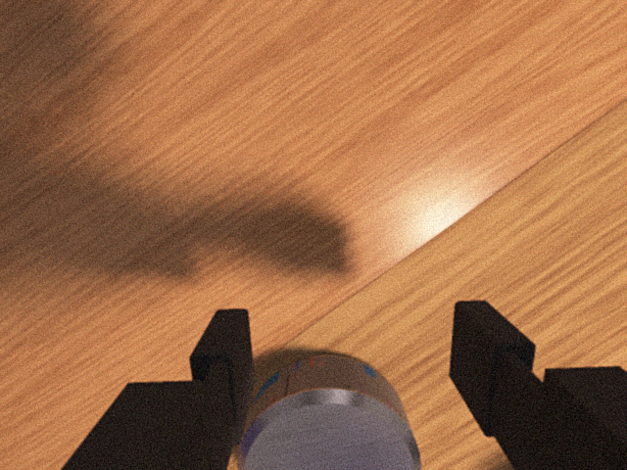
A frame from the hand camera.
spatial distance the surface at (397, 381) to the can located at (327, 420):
52 millimetres
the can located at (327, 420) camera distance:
145 millimetres
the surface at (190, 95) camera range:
155 millimetres
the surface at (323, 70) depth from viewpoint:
152 millimetres
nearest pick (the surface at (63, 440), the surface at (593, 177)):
the surface at (593, 177)
